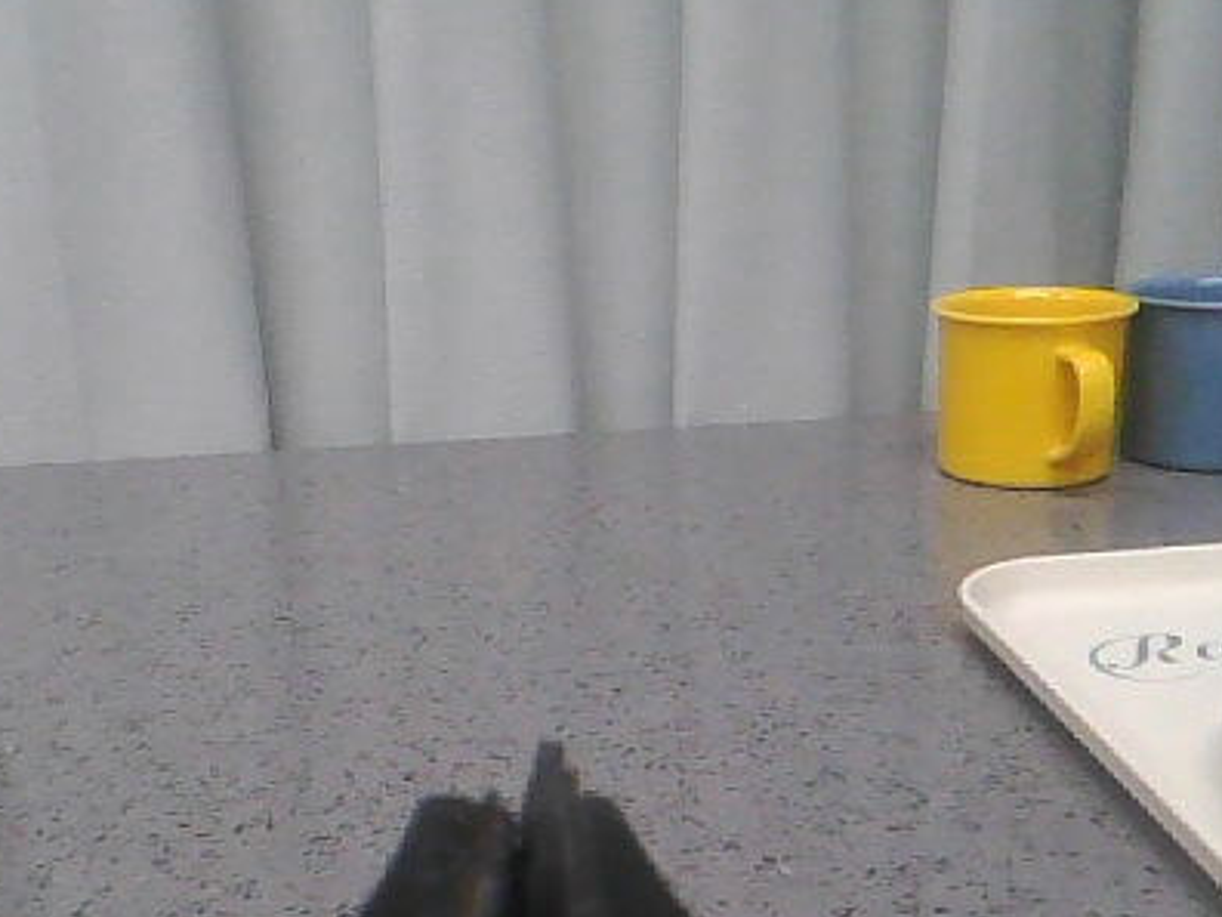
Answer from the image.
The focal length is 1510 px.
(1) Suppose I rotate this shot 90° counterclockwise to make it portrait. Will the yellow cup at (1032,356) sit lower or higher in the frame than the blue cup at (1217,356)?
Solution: lower
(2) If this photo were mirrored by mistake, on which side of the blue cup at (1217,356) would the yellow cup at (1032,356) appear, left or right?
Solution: right
